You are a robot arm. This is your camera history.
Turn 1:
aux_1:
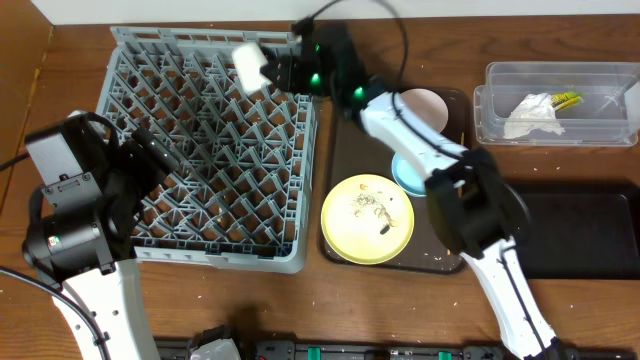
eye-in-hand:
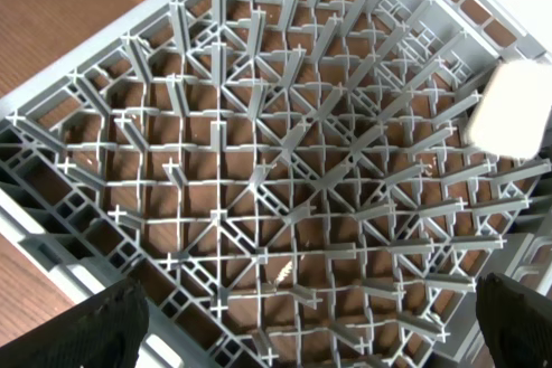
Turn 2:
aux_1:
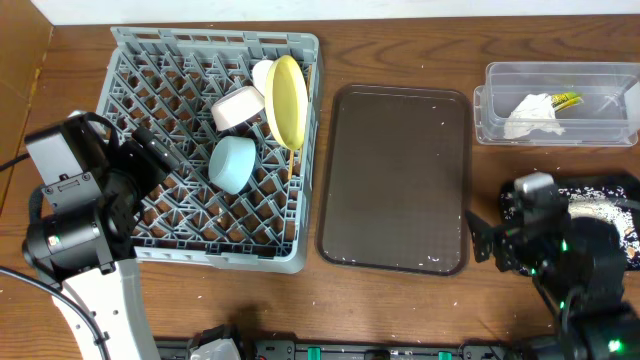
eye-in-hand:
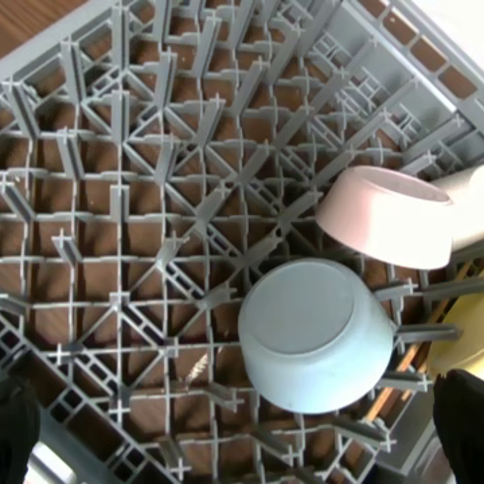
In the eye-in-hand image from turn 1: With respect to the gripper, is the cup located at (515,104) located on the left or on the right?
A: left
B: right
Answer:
B
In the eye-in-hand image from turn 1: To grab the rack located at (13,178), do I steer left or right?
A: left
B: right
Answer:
A
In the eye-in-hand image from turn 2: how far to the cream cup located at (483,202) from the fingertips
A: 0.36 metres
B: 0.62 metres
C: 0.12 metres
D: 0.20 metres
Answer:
A
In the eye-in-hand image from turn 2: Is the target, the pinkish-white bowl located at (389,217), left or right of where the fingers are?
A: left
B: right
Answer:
B
